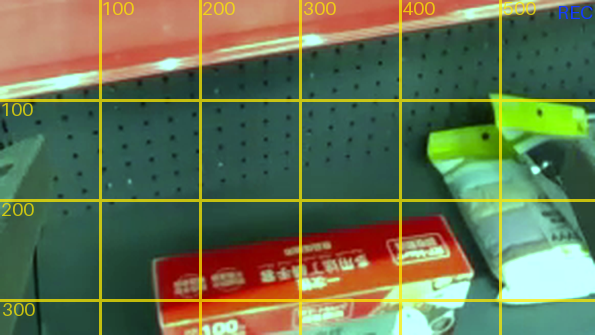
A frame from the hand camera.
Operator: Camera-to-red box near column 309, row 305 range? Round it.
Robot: 0.49 m
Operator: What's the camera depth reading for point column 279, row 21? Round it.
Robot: 0.26 m
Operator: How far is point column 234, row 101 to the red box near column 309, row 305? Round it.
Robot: 0.28 m
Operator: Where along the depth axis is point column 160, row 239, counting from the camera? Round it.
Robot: 0.70 m
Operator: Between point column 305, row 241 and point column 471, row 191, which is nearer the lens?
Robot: point column 305, row 241
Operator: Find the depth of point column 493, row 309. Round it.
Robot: 0.63 m
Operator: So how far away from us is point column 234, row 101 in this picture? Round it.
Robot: 0.70 m
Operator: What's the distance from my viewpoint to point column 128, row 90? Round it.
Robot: 0.65 m
